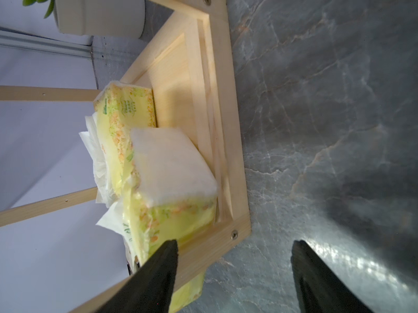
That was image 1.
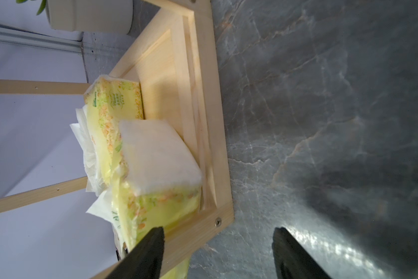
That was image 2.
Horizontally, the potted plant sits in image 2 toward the left.
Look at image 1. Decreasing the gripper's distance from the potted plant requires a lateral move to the left.
